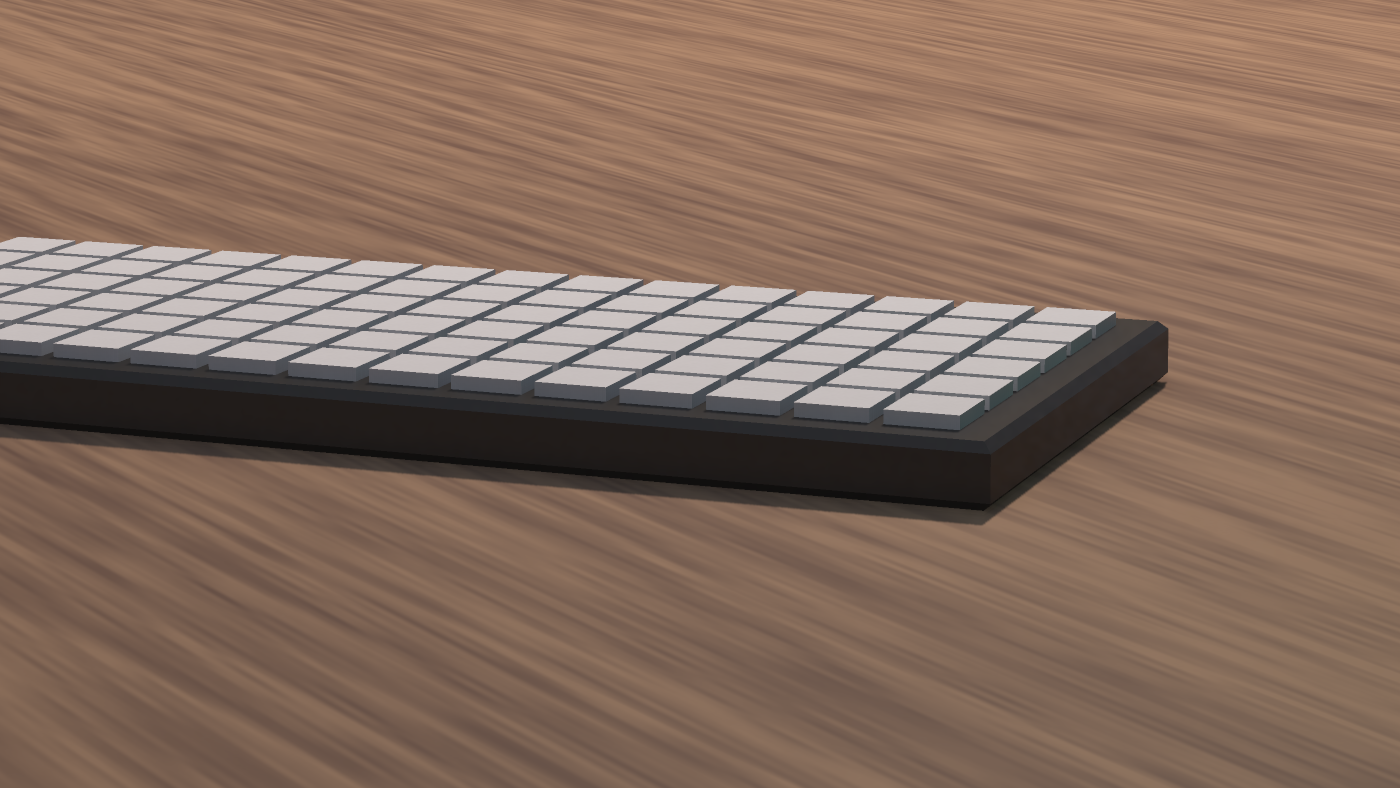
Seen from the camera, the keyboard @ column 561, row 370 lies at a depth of thirty-three inches.
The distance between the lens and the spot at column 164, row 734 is twenty-five inches.
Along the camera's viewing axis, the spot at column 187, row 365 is thirty-four inches out.
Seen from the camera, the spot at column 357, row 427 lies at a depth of thirty-three inches.
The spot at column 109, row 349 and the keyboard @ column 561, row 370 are four inches apart.
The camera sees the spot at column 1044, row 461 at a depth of thirty-two inches.
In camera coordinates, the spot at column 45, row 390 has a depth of thirty-four inches.
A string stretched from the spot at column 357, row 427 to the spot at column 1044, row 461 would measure six inches.
